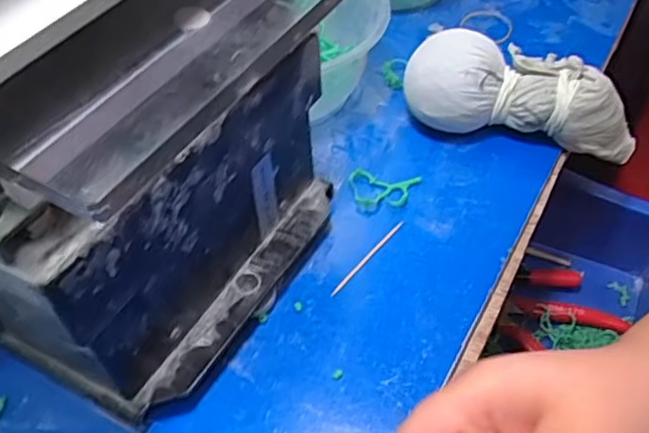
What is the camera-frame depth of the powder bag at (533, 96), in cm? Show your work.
Edge pixels: (403, 75), (626, 117)
Physical span parallel to the image plane ≈ 13.8 cm
Apparent span = √((626 − 403)² + (117 − 75)²) = 227 px
Focal length ≈ 630 px
Depth = focal length × physical span ÷ apparent span = 630 × 13.8 ÷ 227 = 38.3 cm
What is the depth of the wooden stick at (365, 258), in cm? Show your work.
Edge pixels: (403, 221), (330, 296)
Physical span parallel to the image plane ≈ 5.5 cm
Apparent span = √((403 − 330)² + (296 − 221)²) = 105 px
Depth = focal length × physical span ÷ apparent span = 630 × 5.5 ÷ 105 = 33.0 cm
